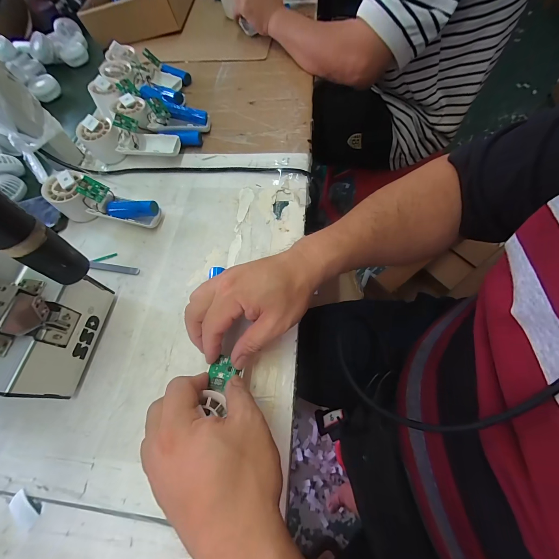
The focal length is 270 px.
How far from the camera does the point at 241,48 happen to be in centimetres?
58.7

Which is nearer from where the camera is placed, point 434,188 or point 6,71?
point 434,188

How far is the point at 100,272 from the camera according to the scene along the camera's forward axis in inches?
14.31

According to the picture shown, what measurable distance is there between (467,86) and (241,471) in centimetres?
79.0

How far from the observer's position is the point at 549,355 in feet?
0.609

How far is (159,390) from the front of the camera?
29.6 cm

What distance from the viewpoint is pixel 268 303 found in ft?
0.773

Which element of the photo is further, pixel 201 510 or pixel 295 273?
pixel 295 273

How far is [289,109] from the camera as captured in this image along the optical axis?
0.483 metres

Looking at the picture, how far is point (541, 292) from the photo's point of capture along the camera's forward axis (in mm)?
189

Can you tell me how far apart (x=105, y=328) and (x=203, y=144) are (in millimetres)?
335

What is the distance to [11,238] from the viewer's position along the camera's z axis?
0.196 meters

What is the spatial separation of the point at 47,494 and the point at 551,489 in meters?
0.410

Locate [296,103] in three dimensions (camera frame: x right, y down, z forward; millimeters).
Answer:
(30, -328, 488)

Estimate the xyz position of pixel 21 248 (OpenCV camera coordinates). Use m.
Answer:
(-0.198, -0.024, 0.200)

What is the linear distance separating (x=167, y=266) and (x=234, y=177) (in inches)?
6.90

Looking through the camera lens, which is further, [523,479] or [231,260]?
[231,260]

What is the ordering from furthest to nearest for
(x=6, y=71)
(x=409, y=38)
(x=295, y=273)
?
(x=409, y=38) > (x=6, y=71) > (x=295, y=273)

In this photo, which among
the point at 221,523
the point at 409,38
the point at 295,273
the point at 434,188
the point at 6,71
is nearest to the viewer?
the point at 221,523

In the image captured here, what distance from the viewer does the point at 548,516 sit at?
16.4 cm

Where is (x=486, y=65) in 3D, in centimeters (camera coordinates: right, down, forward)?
(41.8, -43.4, 53.5)

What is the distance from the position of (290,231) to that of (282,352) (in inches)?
6.52

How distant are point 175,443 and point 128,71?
0.636 m
